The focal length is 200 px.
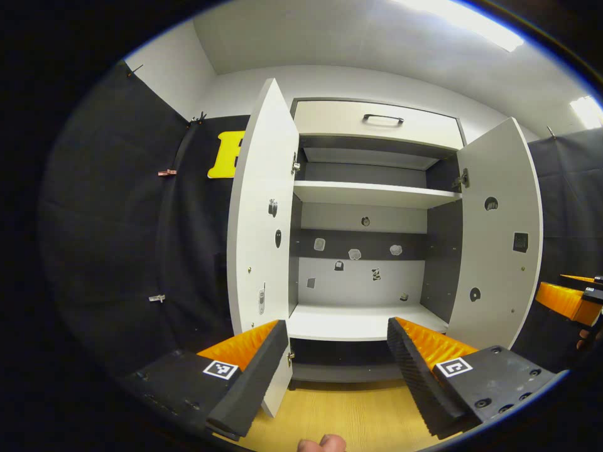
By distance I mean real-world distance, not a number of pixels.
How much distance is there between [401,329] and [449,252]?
56.4 cm

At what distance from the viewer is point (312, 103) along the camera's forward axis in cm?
51.8

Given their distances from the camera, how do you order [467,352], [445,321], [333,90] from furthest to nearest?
[333,90] → [445,321] → [467,352]

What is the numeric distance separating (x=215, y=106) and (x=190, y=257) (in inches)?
39.85

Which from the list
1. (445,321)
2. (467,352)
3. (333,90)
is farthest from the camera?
(333,90)

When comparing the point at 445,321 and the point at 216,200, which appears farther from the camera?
the point at 216,200

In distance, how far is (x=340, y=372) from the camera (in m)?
0.488

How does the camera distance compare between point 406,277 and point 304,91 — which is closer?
point 406,277

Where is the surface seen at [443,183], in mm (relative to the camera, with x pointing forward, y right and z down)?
(539, 471, -169)

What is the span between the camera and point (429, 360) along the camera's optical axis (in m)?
0.062

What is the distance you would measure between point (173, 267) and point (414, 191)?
0.950 m

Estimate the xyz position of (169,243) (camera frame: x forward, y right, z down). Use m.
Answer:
(0.734, -0.576, 0.079)

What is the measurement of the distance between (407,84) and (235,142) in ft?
4.452

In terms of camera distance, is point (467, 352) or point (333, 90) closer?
point (467, 352)

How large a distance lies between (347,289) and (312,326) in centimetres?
24.5

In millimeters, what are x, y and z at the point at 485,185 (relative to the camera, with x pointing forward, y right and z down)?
(315, 423, -115)

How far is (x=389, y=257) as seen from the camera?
0.686 meters

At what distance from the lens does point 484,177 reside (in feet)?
1.029

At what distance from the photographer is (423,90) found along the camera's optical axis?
3.244 ft

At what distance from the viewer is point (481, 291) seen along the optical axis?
0.300 meters

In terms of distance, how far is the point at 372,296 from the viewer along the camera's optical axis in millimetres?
685

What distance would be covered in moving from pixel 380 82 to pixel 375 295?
1.601 metres

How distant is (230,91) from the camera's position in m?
0.972
